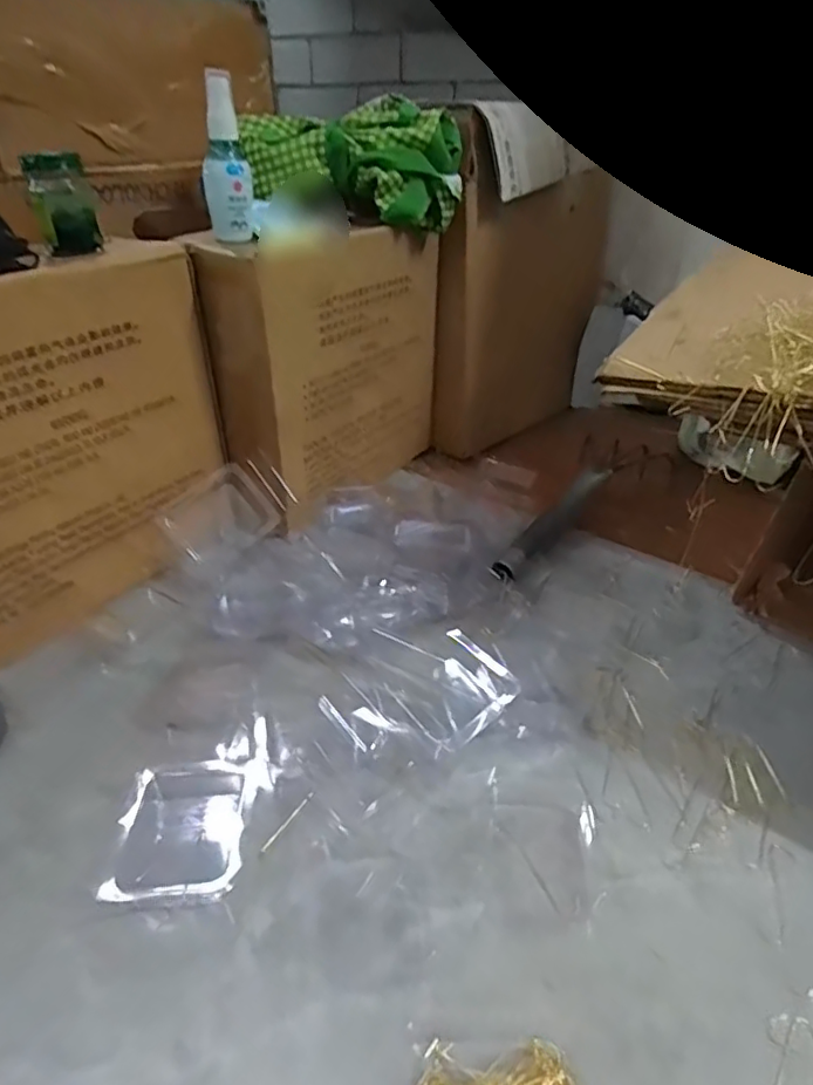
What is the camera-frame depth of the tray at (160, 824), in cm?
40.0
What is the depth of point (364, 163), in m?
0.603
